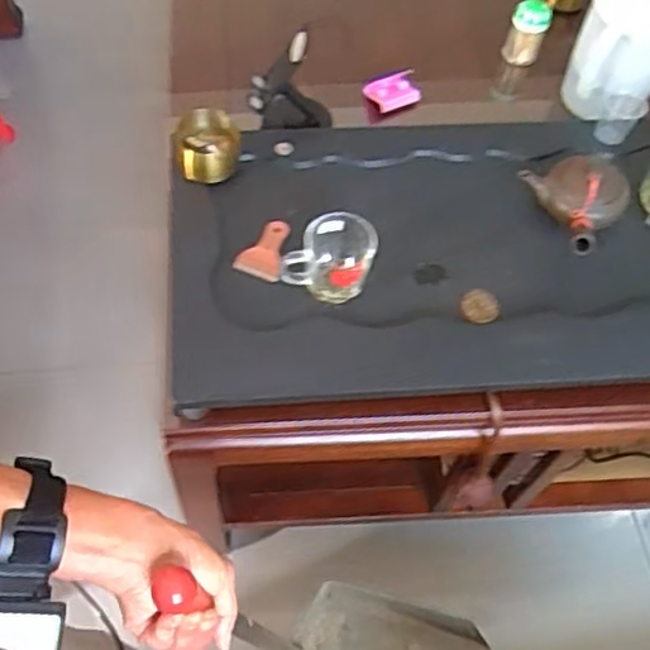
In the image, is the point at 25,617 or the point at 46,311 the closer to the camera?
the point at 25,617

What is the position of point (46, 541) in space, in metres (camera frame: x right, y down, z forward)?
(-0.156, 0.121, 0.420)

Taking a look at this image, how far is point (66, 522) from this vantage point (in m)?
0.429

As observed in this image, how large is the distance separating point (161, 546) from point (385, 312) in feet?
1.401

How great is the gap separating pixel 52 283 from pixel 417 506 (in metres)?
0.837

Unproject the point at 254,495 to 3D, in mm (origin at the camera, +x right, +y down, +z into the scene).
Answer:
(-102, 247, 1103)

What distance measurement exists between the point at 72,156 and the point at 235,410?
3.768 ft

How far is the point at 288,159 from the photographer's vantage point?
0.908 metres

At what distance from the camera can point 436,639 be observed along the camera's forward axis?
98.8 centimetres

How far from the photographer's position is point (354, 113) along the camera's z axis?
1.037 meters

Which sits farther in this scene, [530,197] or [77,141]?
[77,141]

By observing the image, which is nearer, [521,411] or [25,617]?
[25,617]

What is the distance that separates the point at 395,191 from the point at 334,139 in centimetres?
9.7

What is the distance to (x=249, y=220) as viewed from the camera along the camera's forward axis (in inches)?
34.67

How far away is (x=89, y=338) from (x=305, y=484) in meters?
0.549

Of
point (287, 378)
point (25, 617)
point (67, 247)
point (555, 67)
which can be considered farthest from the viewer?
point (67, 247)

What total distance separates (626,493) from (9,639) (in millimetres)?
1006

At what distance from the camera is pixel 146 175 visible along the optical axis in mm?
1694

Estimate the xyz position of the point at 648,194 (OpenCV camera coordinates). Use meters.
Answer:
(0.373, -0.151, 0.897)

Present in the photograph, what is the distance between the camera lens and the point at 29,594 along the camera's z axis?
43.2 centimetres

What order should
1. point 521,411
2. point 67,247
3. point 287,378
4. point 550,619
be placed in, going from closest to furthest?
point 287,378
point 521,411
point 550,619
point 67,247

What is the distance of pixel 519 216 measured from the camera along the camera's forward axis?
90.7 centimetres

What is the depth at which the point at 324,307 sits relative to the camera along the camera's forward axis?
2.711ft
